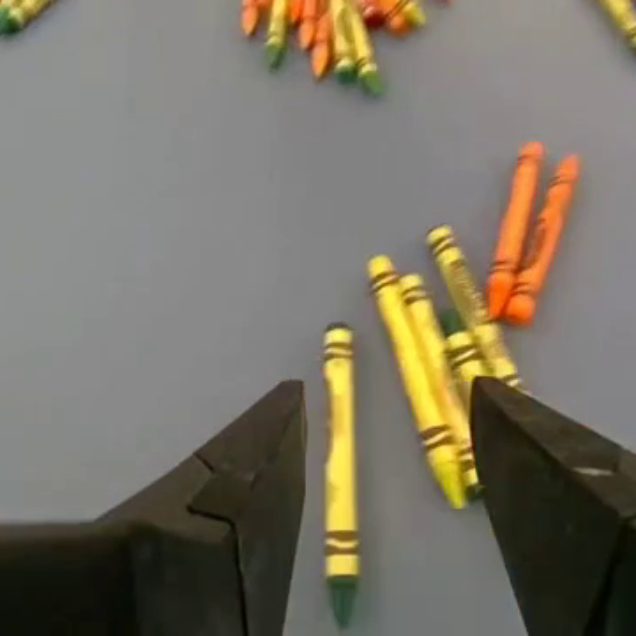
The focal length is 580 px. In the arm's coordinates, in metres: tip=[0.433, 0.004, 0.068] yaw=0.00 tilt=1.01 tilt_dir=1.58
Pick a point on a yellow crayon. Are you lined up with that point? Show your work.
Yellow crayon: pixel (437, 440)
Spot straight below the gripper: (370, 531)
Gap right in the image ≈ 0.021 m
Gap up in the image ≈ 0.024 m
Image right, in the arm's axes = (cos(yaw), sin(yaw)) = (cos(0.00), sin(0.00)) = (1.000, 0.000)
Image up, in the arm's axes = (-sin(yaw), cos(yaw)) = (0.000, 1.000)
Move = gap right · image right + gap up · image up = 0.021 · (1.000, 0.000) + 0.024 · (0.000, 1.000) = (0.021, 0.024) m
Goal = tip + move = (0.433, 0.004) + (0.021, 0.024) = (0.454, 0.028) m
Length of the move = √(0.021² + 0.024²) = 0.032 m
Lined up (within 0.02 m)? 0.032 ≥ 0.02, so no
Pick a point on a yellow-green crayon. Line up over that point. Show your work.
Yellow-green crayon: pixel (414, 294)
Spot straight below the gripper: (370, 531)
Gap right in the image ≈ 0.018 m
Gap up in the image ≈ 0.078 m
Image right, in the arm's axes = (cos(yaw), sin(yaw)) = (cos(0.00), sin(0.00)) = (1.000, 0.000)
Image up, in the arm's axes = (-sin(yaw), cos(yaw)) = (0.000, 1.000)
Move = gap right · image right + gap up · image up = 0.018 · (1.000, 0.000) + 0.078 · (0.000, 1.000) = (0.018, 0.078) m
Goal = tip + move = (0.433, 0.004) + (0.018, 0.078) = (0.451, 0.082) m
Length of the move = √(0.018² + 0.078²) = 0.080 m
Lined up to begin with (within 0.02 m)? 0.080 ≥ 0.02, so no
